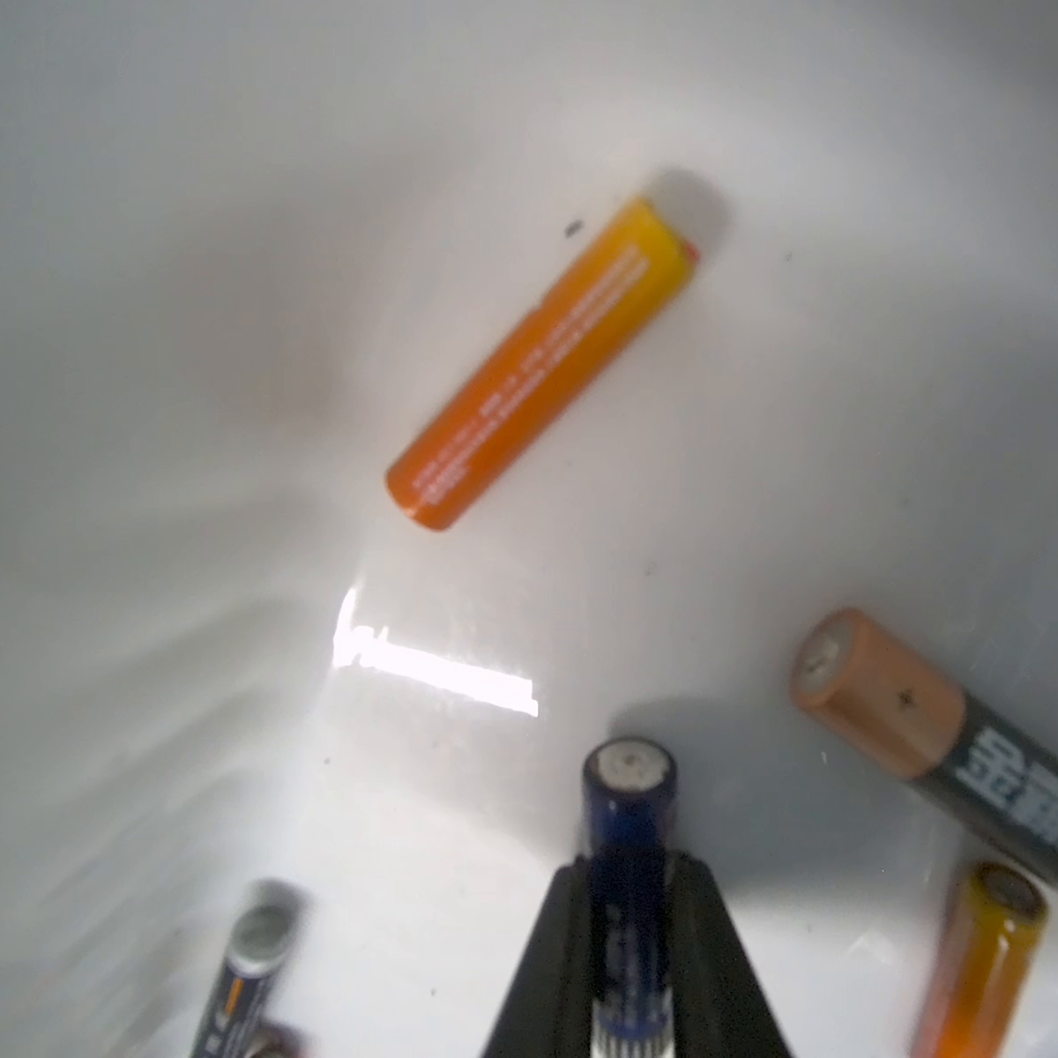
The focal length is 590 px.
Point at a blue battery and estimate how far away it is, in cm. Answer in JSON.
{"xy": [629, 765], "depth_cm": 8.5}
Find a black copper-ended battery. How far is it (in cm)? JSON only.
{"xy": [865, 685], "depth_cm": 7.2}
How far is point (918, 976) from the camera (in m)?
0.099
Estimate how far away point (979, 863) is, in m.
0.091
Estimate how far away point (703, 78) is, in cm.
6.4
